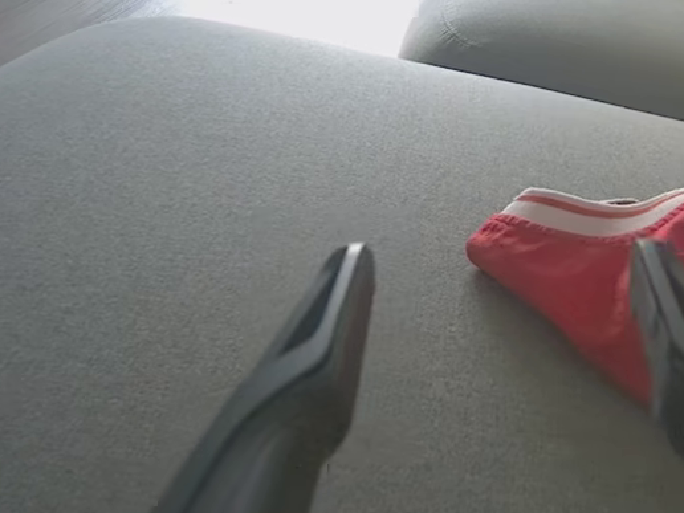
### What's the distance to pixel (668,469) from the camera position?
The depth of pixel (668,469) is 215 millimetres.

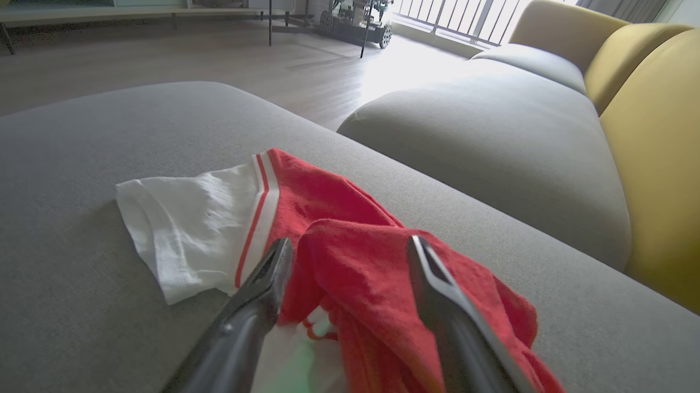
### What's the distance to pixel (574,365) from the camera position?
The depth of pixel (574,365) is 188 millimetres.

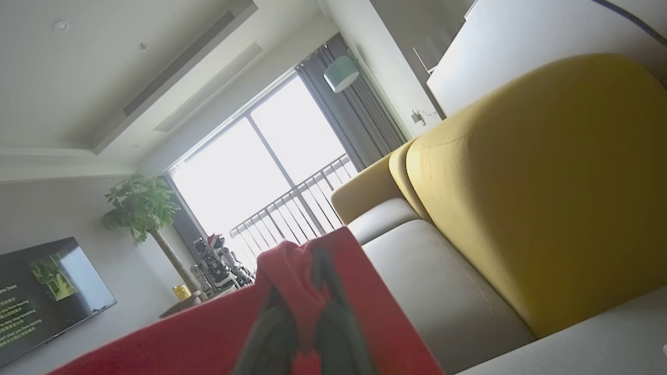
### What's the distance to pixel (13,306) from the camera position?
The depth of pixel (13,306) is 1948 millimetres.

